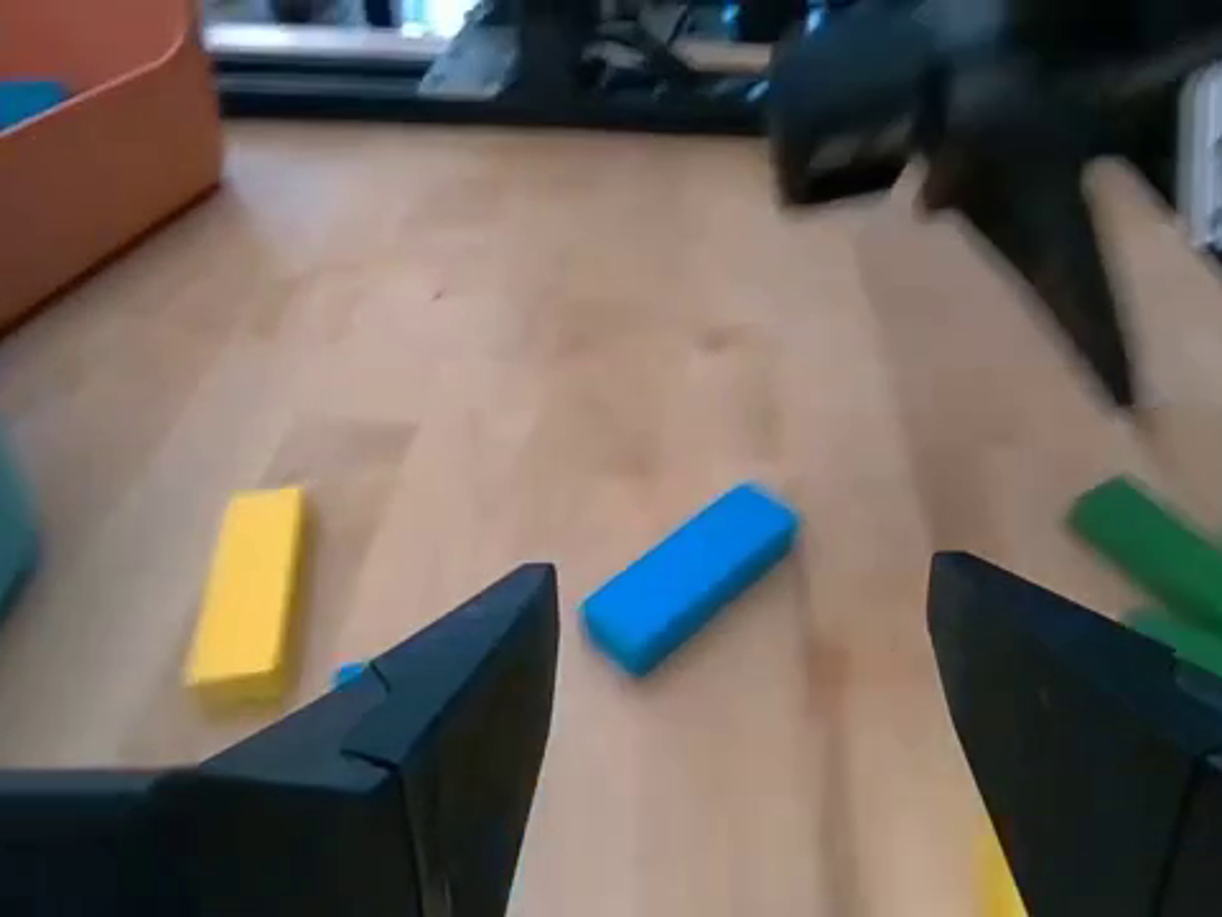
the blue block - width ... 0.03 m
the yellow bar width (real) ... 0.03 m
measured depth of the blue block ... 0.25 m
